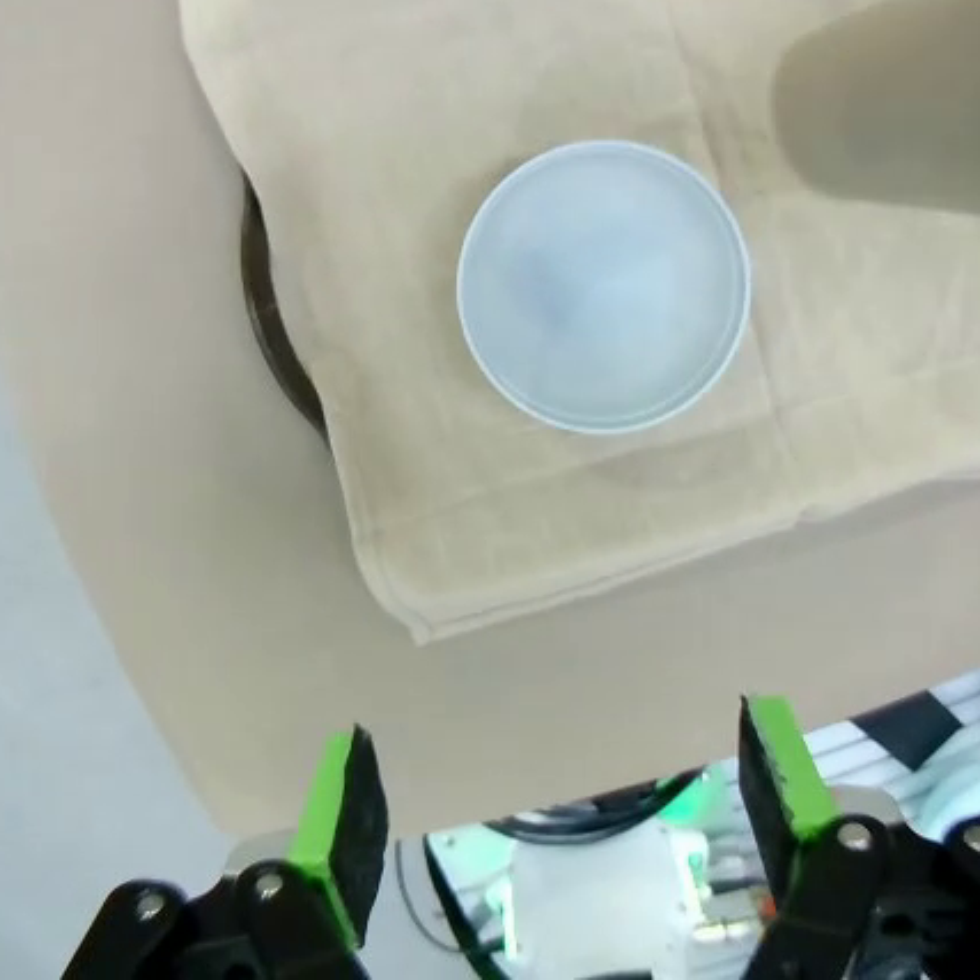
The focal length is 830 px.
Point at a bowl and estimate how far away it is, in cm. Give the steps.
Pixel: (602, 285)
Endpoints: (457, 288), (751, 288)
Span in the image = 751 - 457 = 294 px
Actual span: about 12.1 cm
Depth = focal length * actual span / span in the image = 830 * 12.1 / 294 = 34.2 cm
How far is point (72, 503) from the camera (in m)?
0.364
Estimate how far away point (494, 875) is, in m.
0.556
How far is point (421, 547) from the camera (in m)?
0.384
